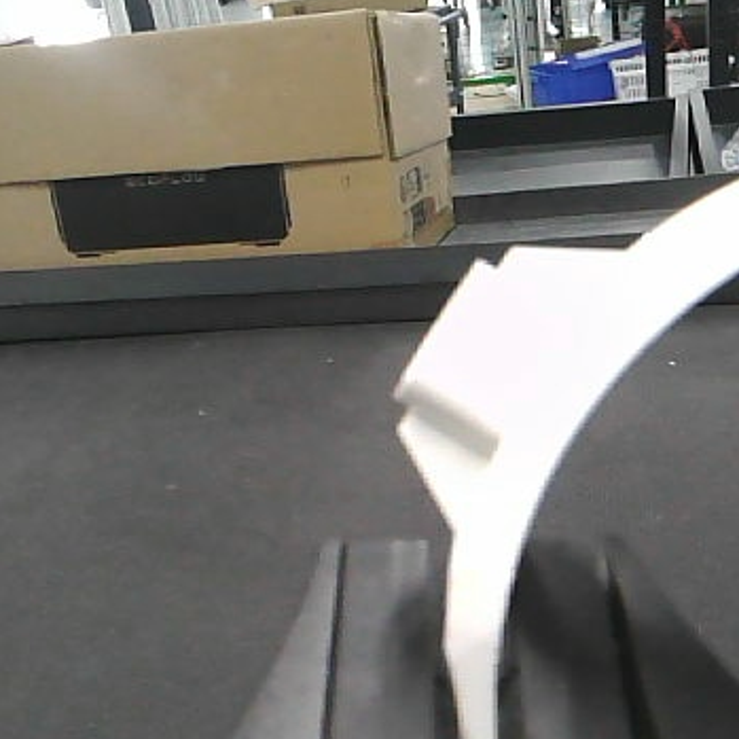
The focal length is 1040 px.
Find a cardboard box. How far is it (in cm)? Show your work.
Pixel: (231, 138)
Edge pixels: (180, 29), (196, 260)
Apparent size = √((196 − 180)² + (260 − 29)²) = 232 px
True size ≈ 21.9 cm
Distance from the camera = focal length × true size / apparent size = 1040 × 21.9 / 232 = 98.2 cm
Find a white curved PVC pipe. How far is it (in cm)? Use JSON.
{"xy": [538, 333], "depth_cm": 10.6}
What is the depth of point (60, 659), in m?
0.624
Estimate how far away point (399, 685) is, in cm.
8.5
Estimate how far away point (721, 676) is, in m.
0.087
